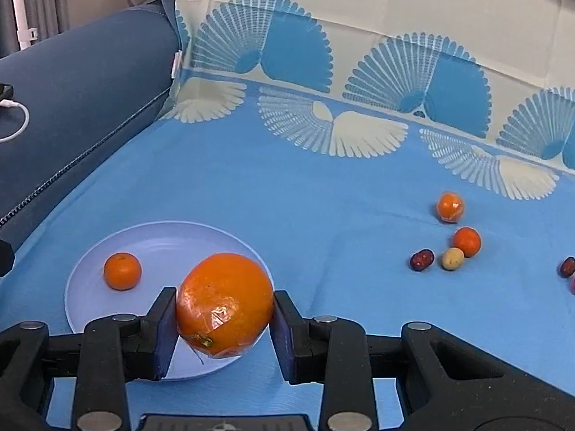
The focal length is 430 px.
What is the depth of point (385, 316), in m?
0.394
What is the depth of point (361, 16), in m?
0.656
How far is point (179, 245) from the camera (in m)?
0.459
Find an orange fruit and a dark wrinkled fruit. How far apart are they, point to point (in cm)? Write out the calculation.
Orange fruit: at (224, 302), depth: about 12.4 cm
Dark wrinkled fruit: at (423, 259), depth: about 44.0 cm
Offset across the image: about 22.5 cm
Depth offset = 44.0 - 12.4 = 31.6 cm
Total distance = sqrt(offset across the image^2 + depth offset^2) = sqrt(22.5^2 + 31.6^2) = 38.8 cm
